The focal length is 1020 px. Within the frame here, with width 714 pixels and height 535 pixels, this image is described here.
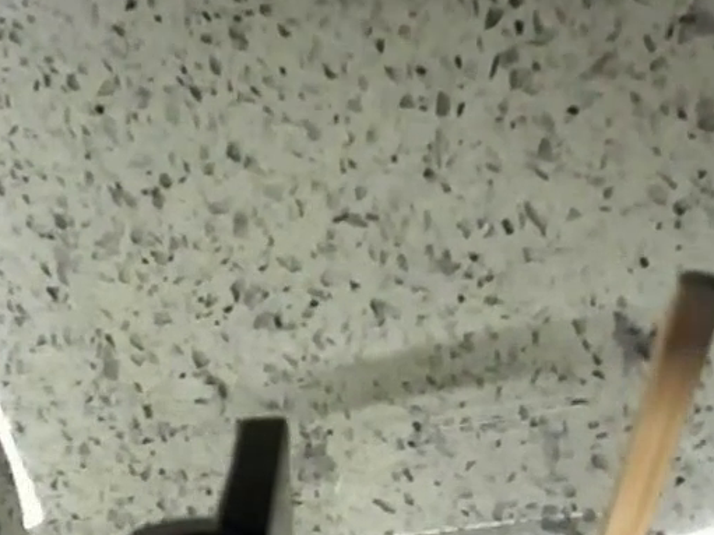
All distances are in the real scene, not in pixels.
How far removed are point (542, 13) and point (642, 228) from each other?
0.159ft

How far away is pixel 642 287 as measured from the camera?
21.7 cm

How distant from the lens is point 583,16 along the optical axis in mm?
210

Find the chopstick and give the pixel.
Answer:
(643, 470)

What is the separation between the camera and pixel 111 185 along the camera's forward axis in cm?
24.6

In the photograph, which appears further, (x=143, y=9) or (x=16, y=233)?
(x=16, y=233)

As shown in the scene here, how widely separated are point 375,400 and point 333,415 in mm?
11

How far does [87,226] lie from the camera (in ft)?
0.822

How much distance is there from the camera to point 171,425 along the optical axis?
0.256 m

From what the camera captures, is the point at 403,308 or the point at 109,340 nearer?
the point at 403,308

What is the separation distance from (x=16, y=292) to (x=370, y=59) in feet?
0.356

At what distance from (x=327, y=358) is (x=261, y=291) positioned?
0.022 m

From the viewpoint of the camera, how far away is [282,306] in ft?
0.790

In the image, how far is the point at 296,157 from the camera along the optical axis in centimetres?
23.2

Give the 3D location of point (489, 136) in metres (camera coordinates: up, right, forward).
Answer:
(0.028, 0.028, 0.219)

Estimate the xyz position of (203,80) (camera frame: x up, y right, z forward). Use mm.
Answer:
(41, -34, 235)

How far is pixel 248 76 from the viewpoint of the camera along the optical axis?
23.1 cm
